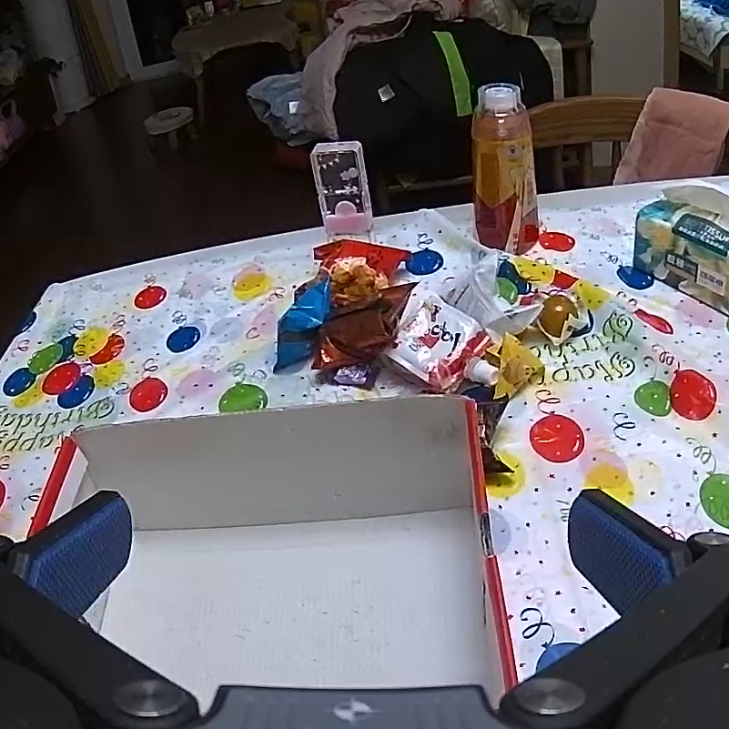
**Question:** Suppose another picture is butted against this photo's left edge. Is the tissue box seen at x=699, y=238 nearer that shared border than the opposite edge?
**Answer:** No

**Question:** To get the tissue box seen at x=699, y=238 out of the picture by the longest sideways route, do I slide it right or left?
**Answer:** Left

**Question:** To slide the bottle seen at x=506, y=206 away from the centre of the photo, which side of it should I push, right or left?
**Answer:** Left

